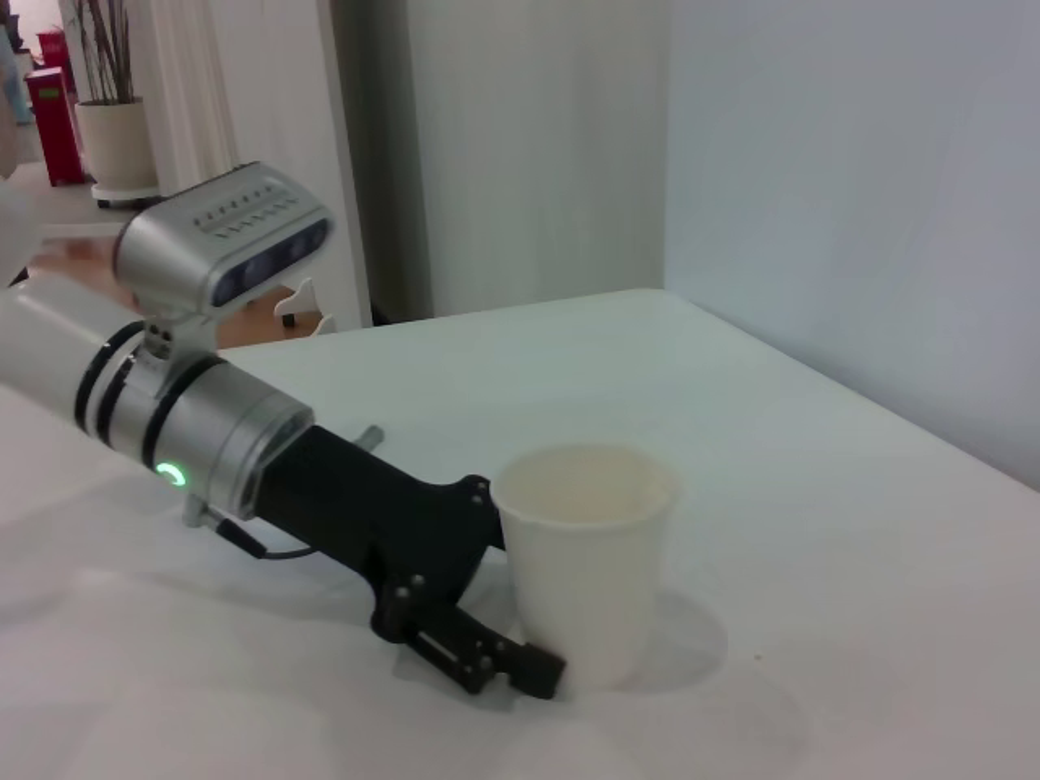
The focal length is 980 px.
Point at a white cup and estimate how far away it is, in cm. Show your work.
Location: (582, 507)
Edges: (574, 446), (627, 676)
Span in pixels = √((627 − 574)² + (676 − 446)²) = 236 px
Actual span ≈ 9.7 cm
Distance = focal length × actual span / span in pixels = 980 × 9.7 / 236 = 40.3 cm
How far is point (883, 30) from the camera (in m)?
0.584
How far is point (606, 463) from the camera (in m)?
0.404
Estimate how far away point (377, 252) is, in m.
2.157
